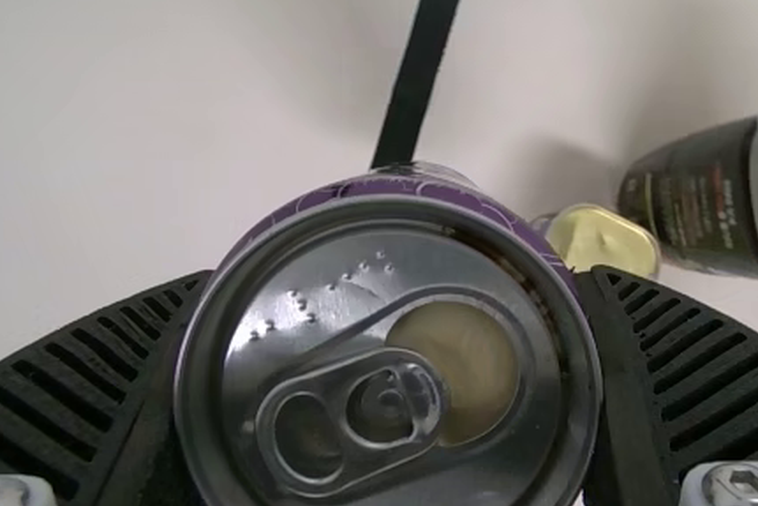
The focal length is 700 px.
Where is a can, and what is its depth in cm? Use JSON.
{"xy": [390, 390], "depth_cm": 8.9}
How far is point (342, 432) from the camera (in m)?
0.090
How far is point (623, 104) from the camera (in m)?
0.367
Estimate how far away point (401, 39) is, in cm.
34.2
